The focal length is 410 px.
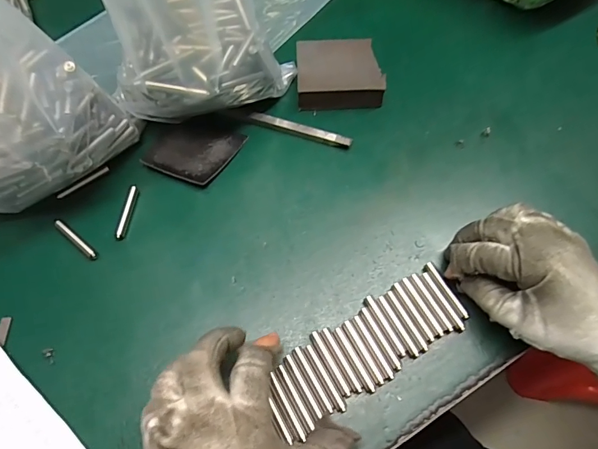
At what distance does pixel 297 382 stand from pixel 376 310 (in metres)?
0.077

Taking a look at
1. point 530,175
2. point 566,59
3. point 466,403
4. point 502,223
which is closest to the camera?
point 502,223

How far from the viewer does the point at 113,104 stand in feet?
1.167

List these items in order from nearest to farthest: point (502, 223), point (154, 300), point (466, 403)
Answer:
point (502, 223) → point (154, 300) → point (466, 403)

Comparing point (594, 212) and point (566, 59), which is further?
point (566, 59)

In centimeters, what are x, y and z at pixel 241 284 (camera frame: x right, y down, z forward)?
(-4.5, 4.7, 32.1)

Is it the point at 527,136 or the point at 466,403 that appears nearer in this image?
the point at 527,136

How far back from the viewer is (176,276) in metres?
0.326

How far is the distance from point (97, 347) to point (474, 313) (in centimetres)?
27.5

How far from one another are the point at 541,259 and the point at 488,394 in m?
0.926

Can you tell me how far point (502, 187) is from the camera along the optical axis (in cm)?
35.3

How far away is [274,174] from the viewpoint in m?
0.369

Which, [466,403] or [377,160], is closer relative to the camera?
[377,160]

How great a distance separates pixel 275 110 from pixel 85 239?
20.8 centimetres

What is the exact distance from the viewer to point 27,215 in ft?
1.158

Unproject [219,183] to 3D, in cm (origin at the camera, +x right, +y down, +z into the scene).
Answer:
(-7.0, -3.6, 36.3)

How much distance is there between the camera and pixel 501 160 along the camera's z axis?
36.6cm

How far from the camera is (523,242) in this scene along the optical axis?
262 millimetres

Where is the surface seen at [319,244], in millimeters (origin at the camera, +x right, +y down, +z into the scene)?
(17, 17, 336)

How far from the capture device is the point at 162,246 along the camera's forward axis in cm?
34.0

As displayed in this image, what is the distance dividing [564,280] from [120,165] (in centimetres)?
35.2

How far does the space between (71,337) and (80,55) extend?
1.079ft

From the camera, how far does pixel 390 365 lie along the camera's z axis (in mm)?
283
